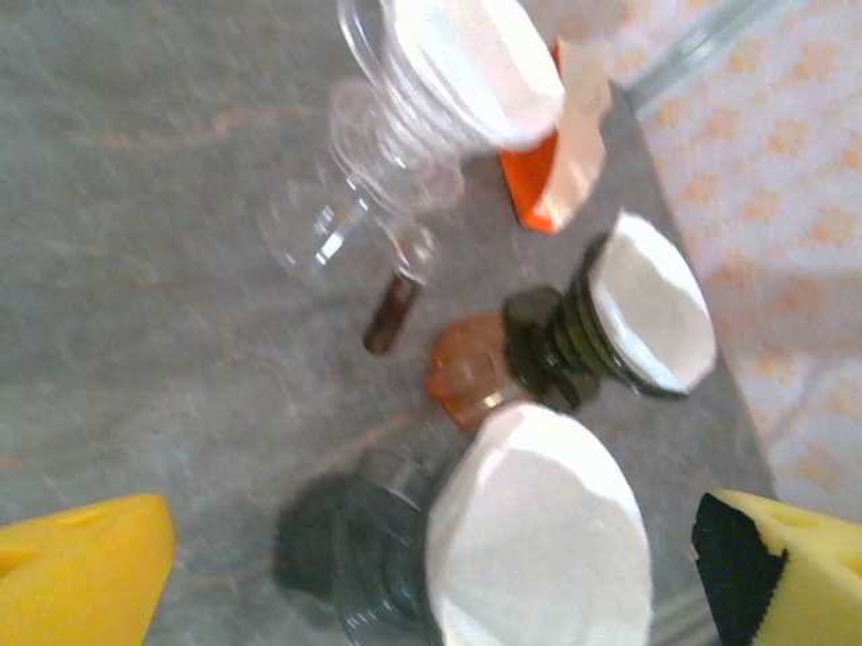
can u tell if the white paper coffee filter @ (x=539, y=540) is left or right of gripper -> right
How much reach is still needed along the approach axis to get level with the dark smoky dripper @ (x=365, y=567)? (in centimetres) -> ~9.6 cm
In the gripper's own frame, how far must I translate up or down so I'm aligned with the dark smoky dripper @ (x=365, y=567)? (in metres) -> down: 0.129 m
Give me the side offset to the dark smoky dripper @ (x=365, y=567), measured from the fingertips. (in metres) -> left: 0.029 m
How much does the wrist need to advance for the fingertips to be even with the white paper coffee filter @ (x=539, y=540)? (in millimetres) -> ~68 mm
